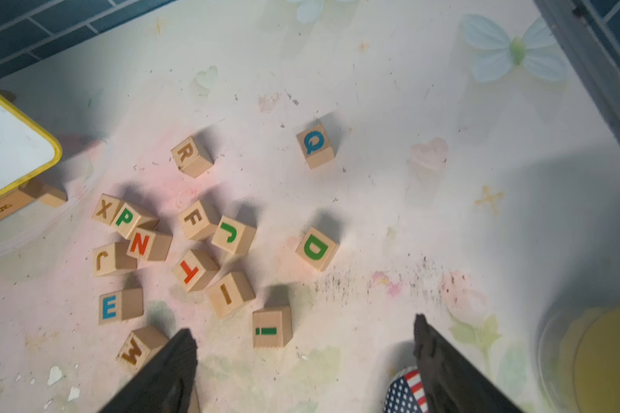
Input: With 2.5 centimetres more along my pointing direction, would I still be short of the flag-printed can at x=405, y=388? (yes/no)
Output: yes
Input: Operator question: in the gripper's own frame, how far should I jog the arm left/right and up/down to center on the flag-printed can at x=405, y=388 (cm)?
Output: 8.2 centimetres to the right, 13.7 centimetres down
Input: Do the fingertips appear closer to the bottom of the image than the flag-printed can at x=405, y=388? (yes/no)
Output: no
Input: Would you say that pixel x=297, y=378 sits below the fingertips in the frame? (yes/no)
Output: yes
